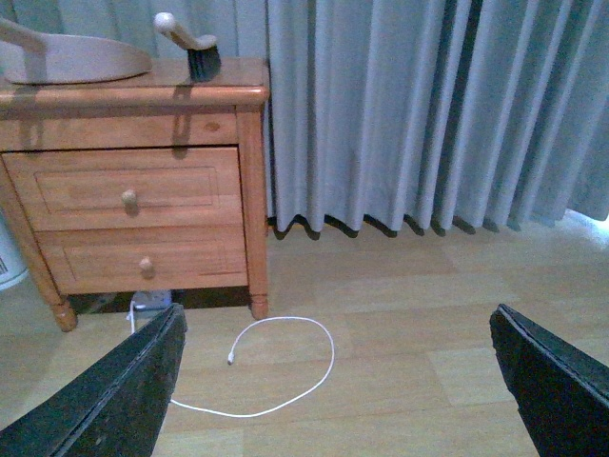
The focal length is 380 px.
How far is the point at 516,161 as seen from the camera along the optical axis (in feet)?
3.287

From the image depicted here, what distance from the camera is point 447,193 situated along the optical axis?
1.039m

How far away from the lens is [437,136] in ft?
3.104

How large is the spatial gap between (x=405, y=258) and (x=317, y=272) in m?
0.277

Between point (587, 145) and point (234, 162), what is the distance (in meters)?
0.936

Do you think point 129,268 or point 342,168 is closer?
point 129,268

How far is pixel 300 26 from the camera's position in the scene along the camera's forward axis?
852mm

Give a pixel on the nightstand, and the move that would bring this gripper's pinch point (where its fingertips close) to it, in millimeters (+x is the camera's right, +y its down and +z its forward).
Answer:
(132, 189), offset (-315, -99, 575)

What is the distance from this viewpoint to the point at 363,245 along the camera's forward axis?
1202 mm

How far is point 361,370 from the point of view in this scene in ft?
2.594

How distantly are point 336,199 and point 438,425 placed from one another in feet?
1.942

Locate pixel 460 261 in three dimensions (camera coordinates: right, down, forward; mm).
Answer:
(467, 86, 1133)

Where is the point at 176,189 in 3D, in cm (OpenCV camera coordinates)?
(-23.0, -7.7, 68.1)

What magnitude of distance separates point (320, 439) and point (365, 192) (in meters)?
0.614

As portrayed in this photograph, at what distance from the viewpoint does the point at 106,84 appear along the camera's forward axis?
0.599m

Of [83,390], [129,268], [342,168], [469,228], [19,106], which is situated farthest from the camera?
[469,228]

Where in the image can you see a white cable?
[332, 361]

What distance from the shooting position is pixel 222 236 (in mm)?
737

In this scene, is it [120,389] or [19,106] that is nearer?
[120,389]
